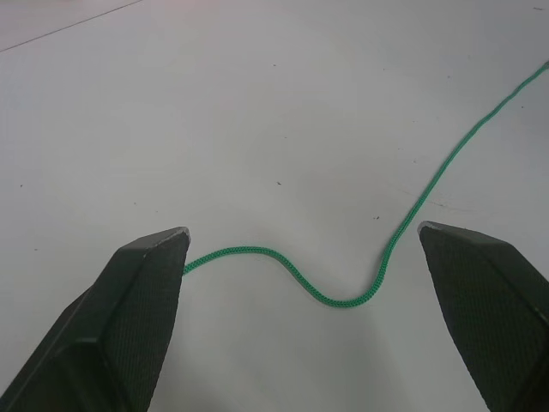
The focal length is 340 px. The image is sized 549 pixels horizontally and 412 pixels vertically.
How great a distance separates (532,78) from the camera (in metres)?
0.226

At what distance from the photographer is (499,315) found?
0.066 meters

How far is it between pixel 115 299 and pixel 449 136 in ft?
0.644

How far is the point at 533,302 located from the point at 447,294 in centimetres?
2.7

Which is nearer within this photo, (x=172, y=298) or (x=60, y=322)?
(x=60, y=322)

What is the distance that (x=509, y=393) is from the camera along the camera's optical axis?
6.4 cm

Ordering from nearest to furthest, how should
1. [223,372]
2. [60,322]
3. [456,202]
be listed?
[60,322]
[223,372]
[456,202]

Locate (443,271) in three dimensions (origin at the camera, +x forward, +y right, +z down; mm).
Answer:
(88, 44, 18)

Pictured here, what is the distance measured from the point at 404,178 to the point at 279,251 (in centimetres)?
7.9

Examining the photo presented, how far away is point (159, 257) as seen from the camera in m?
0.078

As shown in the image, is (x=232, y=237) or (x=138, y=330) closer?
(x=138, y=330)

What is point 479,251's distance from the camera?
73 millimetres

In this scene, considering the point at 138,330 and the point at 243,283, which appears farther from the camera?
the point at 243,283

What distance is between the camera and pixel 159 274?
0.253 feet

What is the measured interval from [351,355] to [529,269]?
7.3 cm

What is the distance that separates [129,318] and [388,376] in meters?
0.092

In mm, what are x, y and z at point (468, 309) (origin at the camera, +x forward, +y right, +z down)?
(77, 44, 24)

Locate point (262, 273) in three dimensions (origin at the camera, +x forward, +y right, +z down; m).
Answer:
(0.143, -0.005, 0.029)

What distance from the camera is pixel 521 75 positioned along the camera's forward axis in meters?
0.232

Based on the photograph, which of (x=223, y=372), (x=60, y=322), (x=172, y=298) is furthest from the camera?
(x=223, y=372)

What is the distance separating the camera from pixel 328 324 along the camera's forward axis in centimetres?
13.1

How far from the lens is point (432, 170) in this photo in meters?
0.180
